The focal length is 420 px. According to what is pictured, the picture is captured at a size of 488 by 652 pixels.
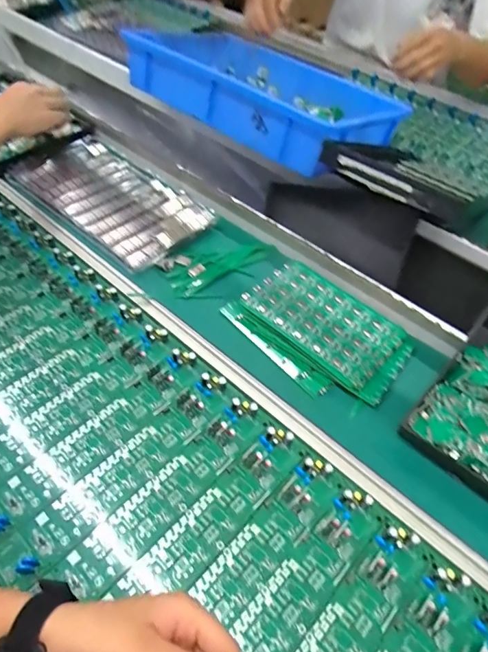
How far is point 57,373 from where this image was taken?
1.526 feet

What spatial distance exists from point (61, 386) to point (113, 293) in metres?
0.142

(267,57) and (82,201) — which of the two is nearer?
(82,201)

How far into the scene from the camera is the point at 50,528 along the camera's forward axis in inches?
14.11

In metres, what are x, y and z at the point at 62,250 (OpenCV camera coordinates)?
(-0.250, -0.102, 0.573)

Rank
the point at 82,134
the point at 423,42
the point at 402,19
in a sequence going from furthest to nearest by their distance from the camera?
the point at 402,19 > the point at 423,42 > the point at 82,134

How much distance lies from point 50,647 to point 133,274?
417 mm

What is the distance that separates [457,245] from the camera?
24.23 inches

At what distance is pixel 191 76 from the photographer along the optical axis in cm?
70.2

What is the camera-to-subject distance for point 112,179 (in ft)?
2.220

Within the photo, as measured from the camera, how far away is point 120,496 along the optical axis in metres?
0.384

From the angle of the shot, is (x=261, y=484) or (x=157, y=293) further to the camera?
(x=157, y=293)

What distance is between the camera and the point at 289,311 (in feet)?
1.697

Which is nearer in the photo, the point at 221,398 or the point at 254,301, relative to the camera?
the point at 221,398

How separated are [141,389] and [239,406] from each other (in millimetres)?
112

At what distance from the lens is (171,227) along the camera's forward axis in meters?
0.609

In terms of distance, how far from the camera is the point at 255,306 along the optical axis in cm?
51.6

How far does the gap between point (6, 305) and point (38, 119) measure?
0.947 feet

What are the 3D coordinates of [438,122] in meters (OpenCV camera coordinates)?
(0.396, -0.412, 0.944)

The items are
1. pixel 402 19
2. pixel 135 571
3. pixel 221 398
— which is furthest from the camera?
pixel 402 19

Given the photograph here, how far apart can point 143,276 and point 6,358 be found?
195mm

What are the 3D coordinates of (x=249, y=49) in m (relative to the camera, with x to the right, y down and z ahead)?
(0.006, -0.556, 0.912)

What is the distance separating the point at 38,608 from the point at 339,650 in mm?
240
